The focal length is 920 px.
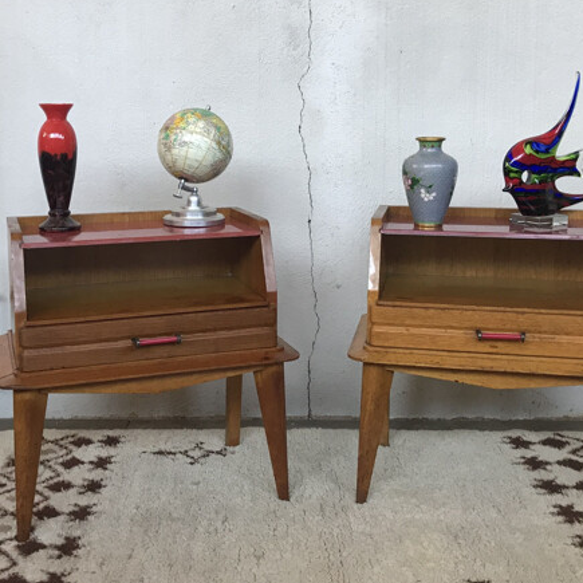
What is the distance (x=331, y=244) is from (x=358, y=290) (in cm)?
22

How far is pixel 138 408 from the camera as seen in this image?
3.73m

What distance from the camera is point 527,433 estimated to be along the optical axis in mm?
3551

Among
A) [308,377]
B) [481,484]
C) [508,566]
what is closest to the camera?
[508,566]

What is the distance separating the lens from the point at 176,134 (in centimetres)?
280

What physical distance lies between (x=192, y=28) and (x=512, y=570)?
220 centimetres

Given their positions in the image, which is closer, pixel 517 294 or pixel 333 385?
pixel 517 294

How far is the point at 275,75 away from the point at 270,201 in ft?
1.62

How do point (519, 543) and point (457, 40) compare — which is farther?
point (457, 40)

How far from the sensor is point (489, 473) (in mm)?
3169

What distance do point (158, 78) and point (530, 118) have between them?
1.45 meters

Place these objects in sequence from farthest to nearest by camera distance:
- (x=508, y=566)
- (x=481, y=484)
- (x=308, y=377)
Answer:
(x=308, y=377)
(x=481, y=484)
(x=508, y=566)

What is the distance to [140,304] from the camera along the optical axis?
2.79 m

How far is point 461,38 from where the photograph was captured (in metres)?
3.49

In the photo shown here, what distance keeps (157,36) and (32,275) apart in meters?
1.09

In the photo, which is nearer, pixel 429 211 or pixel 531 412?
pixel 429 211

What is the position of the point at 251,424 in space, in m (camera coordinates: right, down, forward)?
(-0.16, 0.51, 3.63)

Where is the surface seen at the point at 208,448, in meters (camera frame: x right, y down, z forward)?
(-0.30, 0.56, 3.35)

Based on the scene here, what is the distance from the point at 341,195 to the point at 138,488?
1.37 meters

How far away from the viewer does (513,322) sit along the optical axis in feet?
9.05

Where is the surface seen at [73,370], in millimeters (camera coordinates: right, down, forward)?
(-627, 226, 2638)

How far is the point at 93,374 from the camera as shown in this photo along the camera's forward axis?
8.72 feet

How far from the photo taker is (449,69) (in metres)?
3.51
